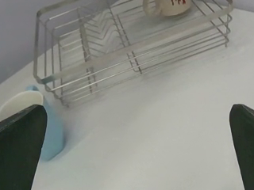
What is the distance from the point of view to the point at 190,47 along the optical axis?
680 millimetres

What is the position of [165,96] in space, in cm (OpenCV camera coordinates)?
(7.5, 0.2, 59.9)

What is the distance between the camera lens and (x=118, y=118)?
597 millimetres

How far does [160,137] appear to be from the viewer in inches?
21.05

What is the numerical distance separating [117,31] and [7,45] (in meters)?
0.297

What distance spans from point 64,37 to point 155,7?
27.6cm

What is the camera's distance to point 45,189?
1.749ft

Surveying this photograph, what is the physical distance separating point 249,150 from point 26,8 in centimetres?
82.2

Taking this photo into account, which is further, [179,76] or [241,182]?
[179,76]

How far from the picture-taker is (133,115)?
0.590 m

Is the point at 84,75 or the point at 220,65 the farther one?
the point at 84,75

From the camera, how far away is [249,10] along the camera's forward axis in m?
0.717

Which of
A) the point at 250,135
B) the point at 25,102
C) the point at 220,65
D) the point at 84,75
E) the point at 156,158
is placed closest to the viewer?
the point at 250,135

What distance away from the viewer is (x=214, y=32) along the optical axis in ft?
2.283

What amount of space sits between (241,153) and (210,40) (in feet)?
1.897

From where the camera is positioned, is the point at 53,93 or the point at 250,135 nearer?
the point at 250,135

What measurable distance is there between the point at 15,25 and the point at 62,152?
429 millimetres

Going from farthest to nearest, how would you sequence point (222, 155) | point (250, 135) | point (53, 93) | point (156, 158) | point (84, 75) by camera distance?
1. point (84, 75)
2. point (53, 93)
3. point (156, 158)
4. point (222, 155)
5. point (250, 135)

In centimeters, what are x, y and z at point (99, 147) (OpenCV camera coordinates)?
(-4.7, 9.0, 56.1)

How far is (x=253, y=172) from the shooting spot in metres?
0.121

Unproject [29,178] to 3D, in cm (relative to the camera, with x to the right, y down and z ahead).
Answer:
(-4.0, 3.4, 13.4)

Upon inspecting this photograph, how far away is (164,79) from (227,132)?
182 mm

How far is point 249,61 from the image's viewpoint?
595mm
